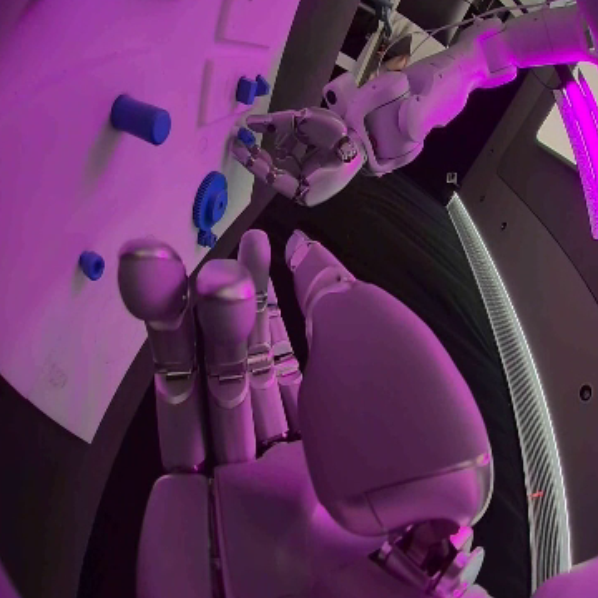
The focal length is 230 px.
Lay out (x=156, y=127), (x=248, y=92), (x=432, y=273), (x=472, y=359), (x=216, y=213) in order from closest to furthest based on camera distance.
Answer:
(x=156, y=127) < (x=248, y=92) < (x=216, y=213) < (x=472, y=359) < (x=432, y=273)

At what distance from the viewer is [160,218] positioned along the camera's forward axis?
0.19 meters

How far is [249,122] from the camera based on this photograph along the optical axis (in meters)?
0.25

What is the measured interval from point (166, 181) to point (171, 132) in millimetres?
38

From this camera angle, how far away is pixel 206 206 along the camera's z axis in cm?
25.2

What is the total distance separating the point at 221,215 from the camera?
0.915 feet

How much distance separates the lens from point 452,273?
159.0cm

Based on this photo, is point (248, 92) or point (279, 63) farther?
point (279, 63)

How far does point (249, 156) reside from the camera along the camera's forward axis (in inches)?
9.83

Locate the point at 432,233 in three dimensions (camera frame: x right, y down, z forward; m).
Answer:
(1.257, -0.514, 1.840)

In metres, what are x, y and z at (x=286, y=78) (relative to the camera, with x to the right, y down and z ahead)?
(-0.031, -0.312, 0.327)

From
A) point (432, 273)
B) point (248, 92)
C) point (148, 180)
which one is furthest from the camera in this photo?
point (432, 273)

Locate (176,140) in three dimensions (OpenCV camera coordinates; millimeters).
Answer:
(-112, -112, 167)

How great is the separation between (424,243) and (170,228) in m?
1.86

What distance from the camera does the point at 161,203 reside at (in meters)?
0.18

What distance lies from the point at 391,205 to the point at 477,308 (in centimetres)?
103.4

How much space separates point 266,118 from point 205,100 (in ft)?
0.31

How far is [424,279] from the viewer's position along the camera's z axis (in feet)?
4.33

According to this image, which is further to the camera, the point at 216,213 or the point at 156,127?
the point at 216,213

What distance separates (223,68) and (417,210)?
2.28m

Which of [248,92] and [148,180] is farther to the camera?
[248,92]

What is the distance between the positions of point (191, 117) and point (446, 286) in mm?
1718

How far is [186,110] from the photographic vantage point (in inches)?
6.28
